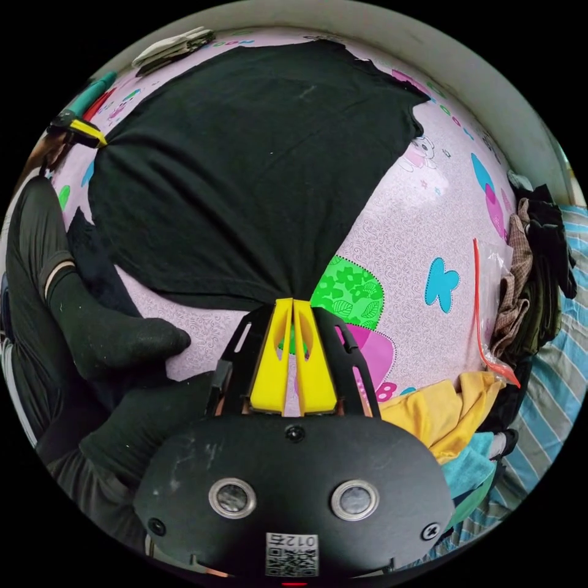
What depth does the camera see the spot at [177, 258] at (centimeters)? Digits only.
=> 18.0
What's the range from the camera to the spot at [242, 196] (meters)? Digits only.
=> 0.179
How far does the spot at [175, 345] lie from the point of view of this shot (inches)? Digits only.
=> 6.6
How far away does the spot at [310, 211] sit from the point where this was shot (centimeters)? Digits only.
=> 18.9
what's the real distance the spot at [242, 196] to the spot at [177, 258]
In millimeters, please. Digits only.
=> 109
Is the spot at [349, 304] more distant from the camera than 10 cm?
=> yep
